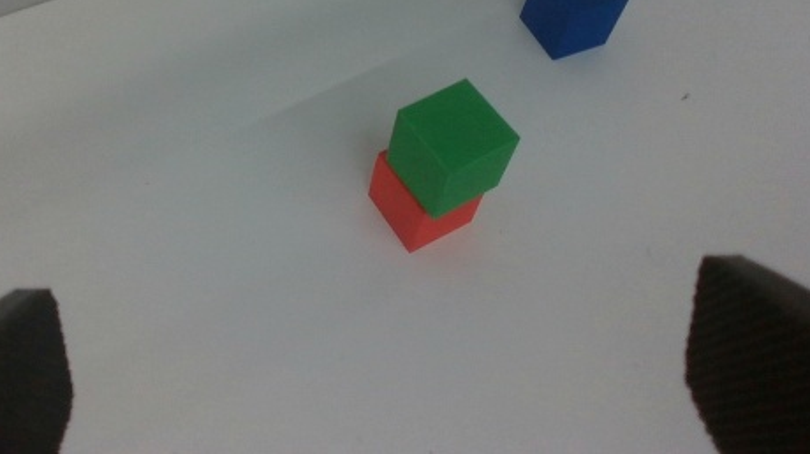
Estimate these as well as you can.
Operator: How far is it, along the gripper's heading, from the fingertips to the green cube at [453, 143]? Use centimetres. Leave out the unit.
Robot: 29.8
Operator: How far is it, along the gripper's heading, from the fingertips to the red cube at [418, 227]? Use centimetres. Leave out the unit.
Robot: 31.9
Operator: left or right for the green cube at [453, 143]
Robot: right
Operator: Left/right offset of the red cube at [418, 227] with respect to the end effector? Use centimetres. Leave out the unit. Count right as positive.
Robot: +4.2
